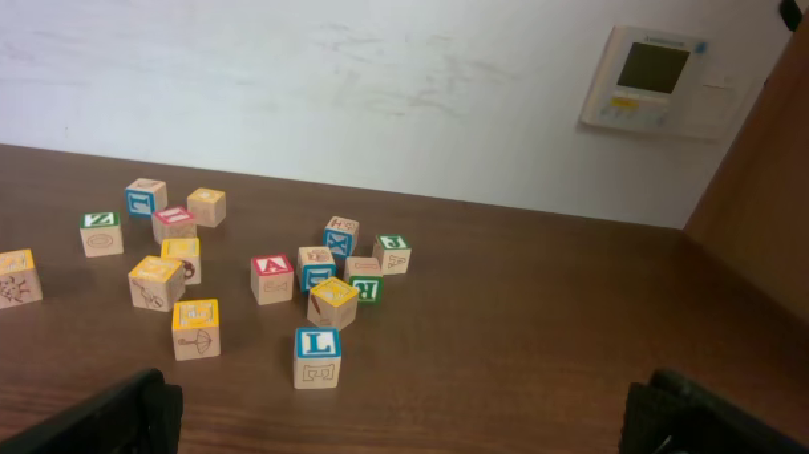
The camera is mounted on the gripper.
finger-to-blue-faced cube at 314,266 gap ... 11.7 inches
